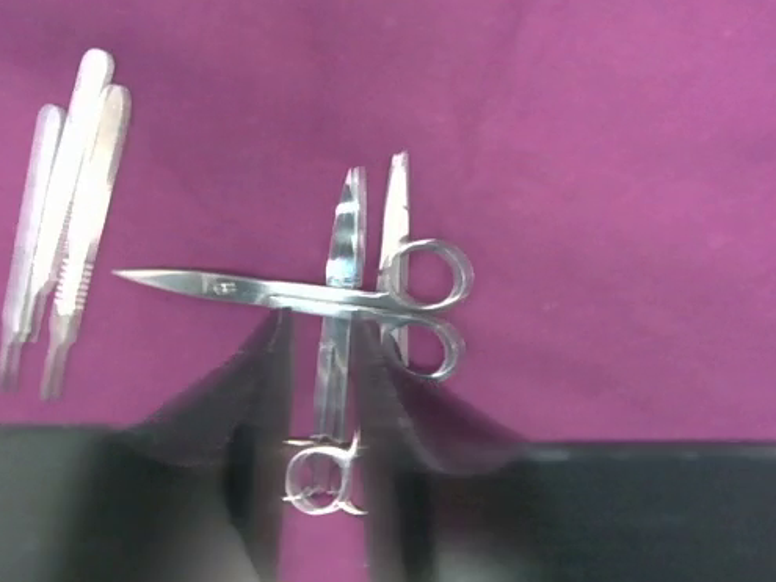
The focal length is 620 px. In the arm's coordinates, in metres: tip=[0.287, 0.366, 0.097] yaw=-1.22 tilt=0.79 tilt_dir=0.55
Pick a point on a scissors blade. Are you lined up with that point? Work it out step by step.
Scissors blade: pixel (395, 206)
Going straight down, the gripper lands at: (365, 278)
Gap right in the image: about 0.011 m
Gap up in the image: about 0.027 m
Image right, in the arm's axes = (cos(yaw), sin(yaw)) = (cos(-1.22), sin(-1.22)) = (0.344, -0.939)
Image up, in the arm's axes = (-sin(yaw), cos(yaw)) = (0.939, 0.344)
Move = gap right * image right + gap up * image up = 0.011 * (0.344, -0.939) + 0.027 * (0.939, 0.344) = (0.029, -0.001) m
Goal = tip + move = (0.287, 0.366) + (0.029, -0.001) = (0.316, 0.365) m
Distance to move = sqrt(0.029^2 + (-0.001)^2) = 0.029 m
Lined up (within 0.02 m)? 0.029 >= 0.02, so no
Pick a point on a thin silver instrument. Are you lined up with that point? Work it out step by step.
Thin silver instrument: pixel (113, 109)
Going straight down, the gripper lands at: (365, 278)
Gap right in the image: about -0.095 m
Gap up in the image: about 0.064 m
Image right, in the arm's axes = (cos(yaw), sin(yaw)) = (cos(-1.22), sin(-1.22)) = (0.344, -0.939)
Image up, in the arm's axes = (-sin(yaw), cos(yaw)) = (0.939, 0.344)
Move = gap right * image right + gap up * image up = -0.095 * (0.344, -0.939) + 0.064 * (0.939, 0.344) = (0.027, 0.111) m
Goal = tip + move = (0.287, 0.366) + (0.027, 0.111) = (0.314, 0.477) m
Distance to move = sqrt(0.027^2 + 0.111^2) = 0.114 m
Lined up (within 0.02 m)? 0.114 >= 0.02, so no
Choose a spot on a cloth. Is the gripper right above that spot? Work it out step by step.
Cloth: pixel (580, 38)
Going straight down, the gripper lands at: (365, 278)
Gap right in the image: about 0.070 m
Gap up in the image: about 0.082 m
Image right, in the arm's axes = (cos(yaw), sin(yaw)) = (cos(-1.22), sin(-1.22)) = (0.344, -0.939)
Image up, in the arm's axes = (-sin(yaw), cos(yaw)) = (0.939, 0.344)
Move = gap right * image right + gap up * image up = 0.070 * (0.344, -0.939) + 0.082 * (0.939, 0.344) = (0.101, -0.038) m
Goal = tip + move = (0.287, 0.366) + (0.101, -0.038) = (0.388, 0.328) m
Distance to move = sqrt(0.101^2 + (-0.038)^2) = 0.108 m
Lined up (within 0.02 m)? 0.108 >= 0.02, so no
